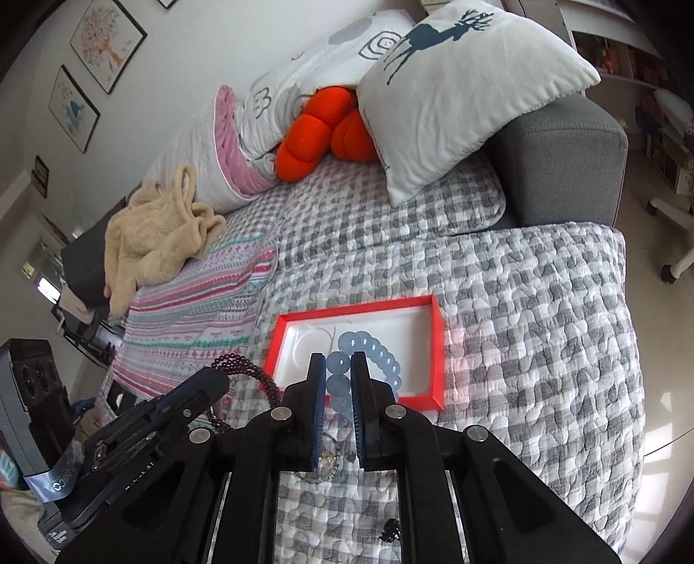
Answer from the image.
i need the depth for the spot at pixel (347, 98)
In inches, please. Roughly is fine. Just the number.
22
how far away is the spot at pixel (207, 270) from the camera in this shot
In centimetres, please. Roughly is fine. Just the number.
71
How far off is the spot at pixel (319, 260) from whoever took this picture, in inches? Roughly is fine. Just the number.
17
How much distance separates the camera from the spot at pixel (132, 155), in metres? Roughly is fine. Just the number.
1.10
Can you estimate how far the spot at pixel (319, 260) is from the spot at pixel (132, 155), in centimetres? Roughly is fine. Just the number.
161
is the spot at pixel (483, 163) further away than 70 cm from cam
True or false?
False.
